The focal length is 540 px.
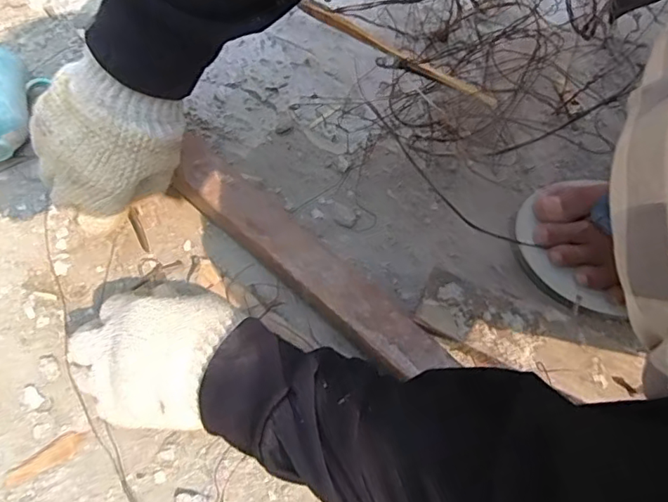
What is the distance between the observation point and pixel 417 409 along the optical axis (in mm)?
262

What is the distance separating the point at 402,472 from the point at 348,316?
14.7 centimetres

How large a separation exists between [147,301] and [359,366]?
142 millimetres

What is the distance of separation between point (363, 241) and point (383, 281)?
3.6cm

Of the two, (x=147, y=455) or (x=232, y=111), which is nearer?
(x=147, y=455)

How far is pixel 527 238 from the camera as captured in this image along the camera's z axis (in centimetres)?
41.6

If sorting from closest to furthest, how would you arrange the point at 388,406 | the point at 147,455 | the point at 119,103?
the point at 388,406 → the point at 119,103 → the point at 147,455

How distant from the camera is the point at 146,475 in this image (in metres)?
0.396

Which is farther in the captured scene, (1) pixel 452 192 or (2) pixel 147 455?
(1) pixel 452 192

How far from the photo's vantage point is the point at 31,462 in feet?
1.308

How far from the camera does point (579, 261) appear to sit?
407 mm

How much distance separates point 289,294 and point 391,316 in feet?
0.254

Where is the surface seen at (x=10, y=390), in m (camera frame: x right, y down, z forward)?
(-0.236, 0.101, 0.412)

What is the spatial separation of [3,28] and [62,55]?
0.226ft

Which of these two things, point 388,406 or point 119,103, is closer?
point 388,406

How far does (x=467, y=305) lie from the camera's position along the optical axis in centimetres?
37.7

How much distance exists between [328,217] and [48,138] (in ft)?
0.673

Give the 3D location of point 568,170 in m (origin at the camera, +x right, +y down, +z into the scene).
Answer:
(0.198, -0.068, 0.450)

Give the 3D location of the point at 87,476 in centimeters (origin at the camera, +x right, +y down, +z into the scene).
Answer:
(-17.2, 15.6, 39.6)

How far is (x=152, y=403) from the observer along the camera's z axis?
34.2 centimetres

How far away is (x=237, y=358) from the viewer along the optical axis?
322mm

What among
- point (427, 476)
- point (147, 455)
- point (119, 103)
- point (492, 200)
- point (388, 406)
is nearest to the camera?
point (427, 476)

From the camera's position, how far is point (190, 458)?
15.69 inches
